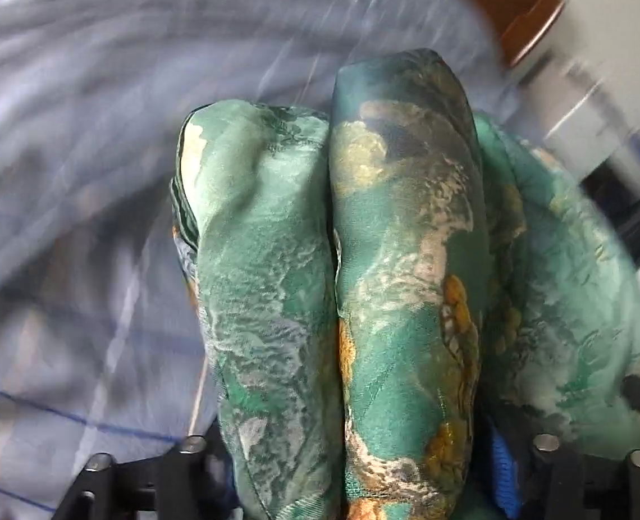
(1) Check whether the camera can see a large green silky garment.
Solution: Yes.
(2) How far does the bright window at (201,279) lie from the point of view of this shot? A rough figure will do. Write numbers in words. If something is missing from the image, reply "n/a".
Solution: n/a
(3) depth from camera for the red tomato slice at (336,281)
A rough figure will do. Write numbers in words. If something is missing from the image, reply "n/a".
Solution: n/a
